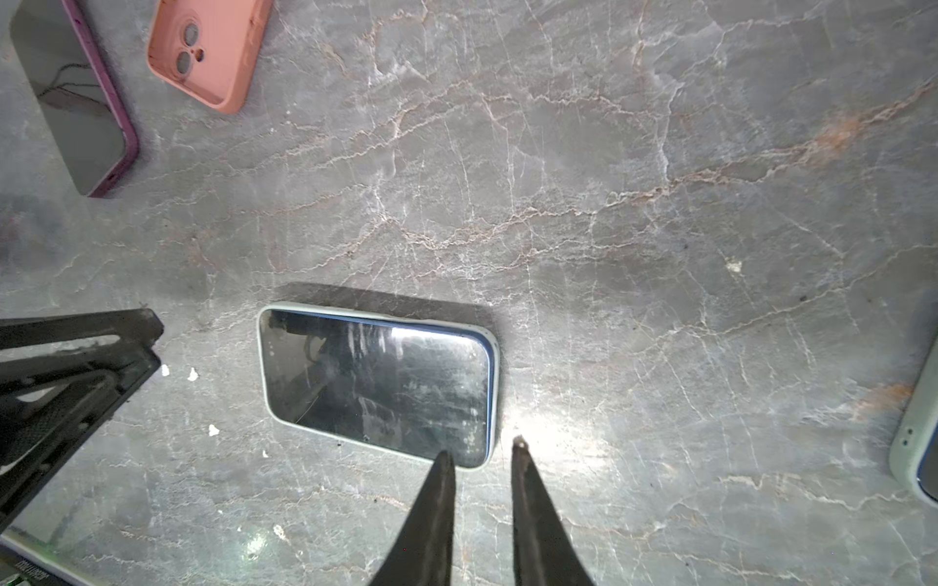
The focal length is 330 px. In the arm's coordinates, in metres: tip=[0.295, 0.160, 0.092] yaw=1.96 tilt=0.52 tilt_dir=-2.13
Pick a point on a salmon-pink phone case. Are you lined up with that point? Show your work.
Salmon-pink phone case: pixel (206, 35)
Where the gripper would land: (528, 375)
Gap right in the picture ≈ -0.208 m
Gap up in the picture ≈ 0.193 m
Picture right, in the arm's axes = (cos(yaw), sin(yaw)) = (cos(1.96), sin(1.96)) = (-0.379, 0.925)
Picture up, in the arm's axes = (-sin(yaw), cos(yaw)) = (-0.925, -0.379)
Move = gap right · picture right + gap up · picture up = -0.208 · (-0.379, 0.925) + 0.193 · (-0.925, -0.379) = (-0.100, -0.266) m
Target = tip + move = (0.295, 0.160) + (-0.100, -0.266) = (0.195, -0.106) m
Distance to move = √((-0.100)² + (-0.266)²) = 0.284 m
Lined up (within 0.02 m)? 0.284 ≥ 0.02, so no
